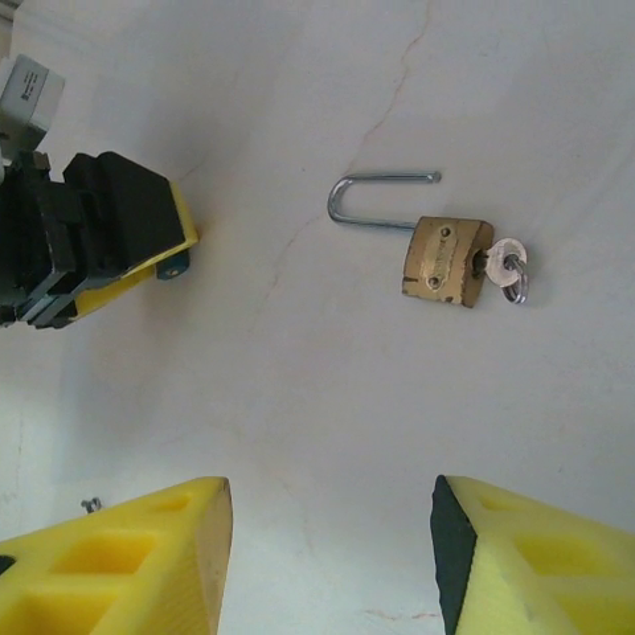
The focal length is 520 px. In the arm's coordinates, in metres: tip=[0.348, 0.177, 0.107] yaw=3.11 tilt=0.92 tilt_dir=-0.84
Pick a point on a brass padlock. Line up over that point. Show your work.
Brass padlock: at (446, 262)
Spot straight below the gripper: (537, 458)
Offset right in the picture ≈ -0.023 m
Offset up in the picture ≈ 0.063 m
Picture right, in the arm's axes = (cos(yaw), sin(yaw)) = (cos(3.11), sin(3.11)) = (-1.000, 0.032)
Picture up, in the arm's axes = (-sin(yaw), cos(yaw)) = (-0.032, -1.000)
Move = offset right · picture right + offset up · picture up = -0.023 · (-1.000, 0.032) + 0.063 · (-0.032, -1.000) = (0.021, -0.064) m
New position = tip + move = (0.348, 0.177) + (0.021, -0.064) = (0.369, 0.113) m
Length of the move = √(0.021² + (-0.064)²) = 0.067 m
Already lined up (within 0.02 m)? 0.067 ≥ 0.02, so no
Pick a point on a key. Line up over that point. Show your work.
Key: at (504, 262)
Spot straight below the gripper: (537, 458)
Offset right in the picture ≈ -0.006 m
Offset up in the picture ≈ 0.063 m
Picture right, in the arm's axes = (cos(yaw), sin(yaw)) = (cos(3.11), sin(3.11)) = (-1.000, 0.032)
Picture up, in the arm's axes = (-sin(yaw), cos(yaw)) = (-0.032, -1.000)
Move = offset right · picture right + offset up · picture up = -0.006 · (-1.000, 0.032) + 0.063 · (-0.032, -1.000) = (0.004, -0.063) m
New position = tip + move = (0.348, 0.177) + (0.004, -0.063) = (0.352, 0.114) m
Length of the move = √(0.004² + (-0.063)²) = 0.063 m
Already lined up (within 0.02 m)? 0.063 ≥ 0.02, so no
